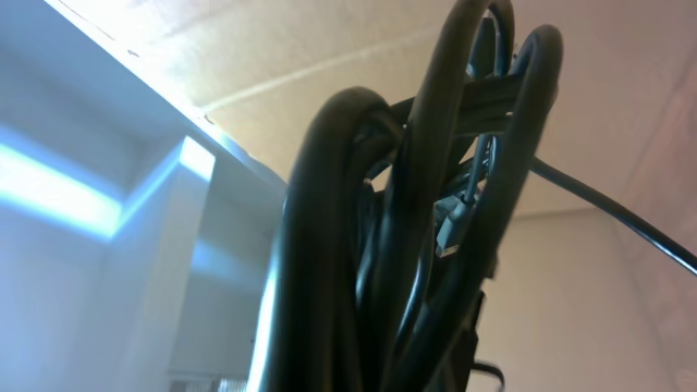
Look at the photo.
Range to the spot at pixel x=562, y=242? The spot at pixel x=562, y=242 is at a depth of 974 mm.
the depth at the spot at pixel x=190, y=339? The depth of the spot at pixel x=190, y=339 is 3103 mm.
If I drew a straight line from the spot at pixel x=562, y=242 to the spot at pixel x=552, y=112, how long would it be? Between the spot at pixel x=562, y=242 and the spot at pixel x=552, y=112, the distance is 521 mm.
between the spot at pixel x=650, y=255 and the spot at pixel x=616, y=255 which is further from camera From the camera's viewpoint, the farther of the spot at pixel x=650, y=255 and the spot at pixel x=616, y=255 is the spot at pixel x=616, y=255.
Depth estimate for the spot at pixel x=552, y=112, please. From the viewpoint of this photo, the spot at pixel x=552, y=112 is 604 mm away.
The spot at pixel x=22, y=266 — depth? The range from the camera to the spot at pixel x=22, y=266 is 2144 mm.
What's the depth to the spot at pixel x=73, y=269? The spot at pixel x=73, y=269 is at a depth of 2392 mm.
